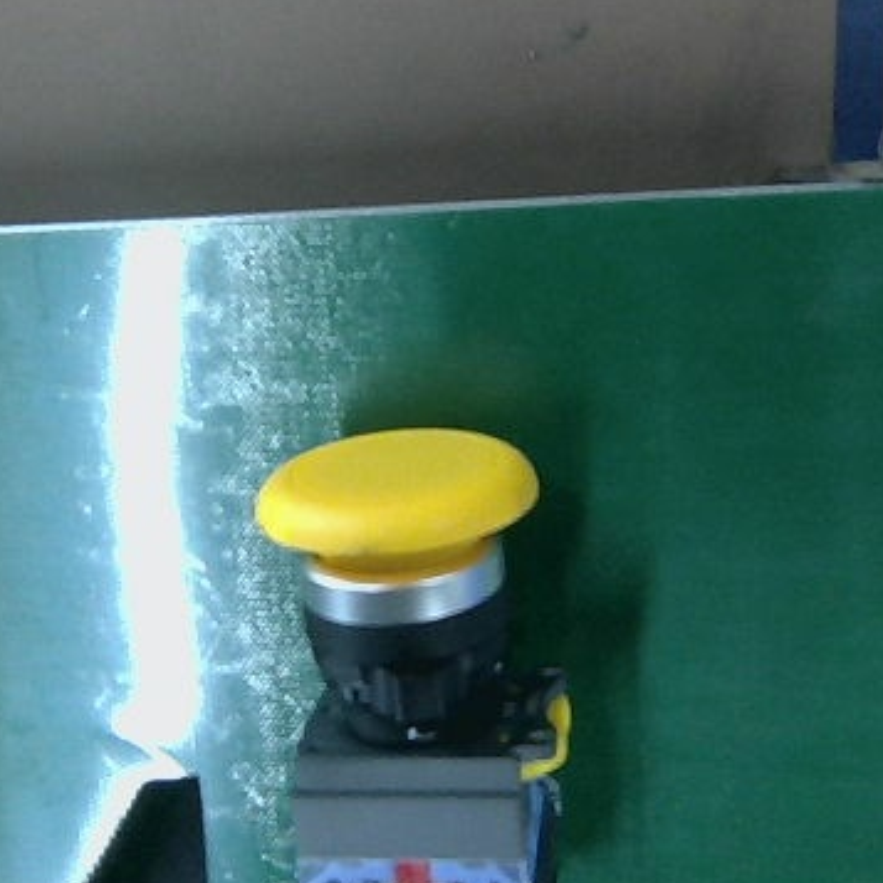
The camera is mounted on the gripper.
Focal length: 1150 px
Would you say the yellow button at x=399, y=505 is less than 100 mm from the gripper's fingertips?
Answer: yes
